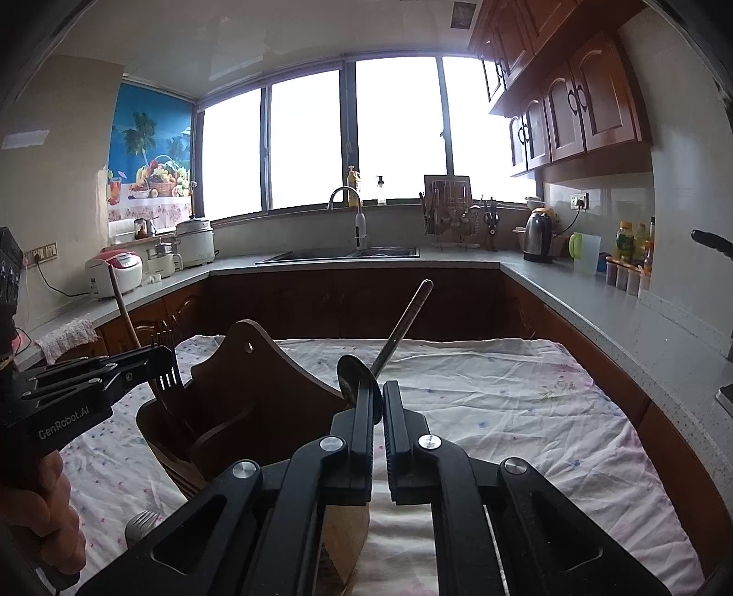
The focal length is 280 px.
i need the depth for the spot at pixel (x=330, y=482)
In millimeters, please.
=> Estimated at 67mm.
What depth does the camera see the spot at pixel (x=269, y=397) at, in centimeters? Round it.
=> Roughly 15cm.
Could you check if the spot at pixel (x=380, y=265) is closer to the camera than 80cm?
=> No
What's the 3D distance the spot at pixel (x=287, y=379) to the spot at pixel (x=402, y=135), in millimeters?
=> Roughly 1768mm.
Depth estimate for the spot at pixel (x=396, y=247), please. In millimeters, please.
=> Approximately 1520mm.
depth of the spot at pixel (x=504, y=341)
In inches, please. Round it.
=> The depth is 17in.
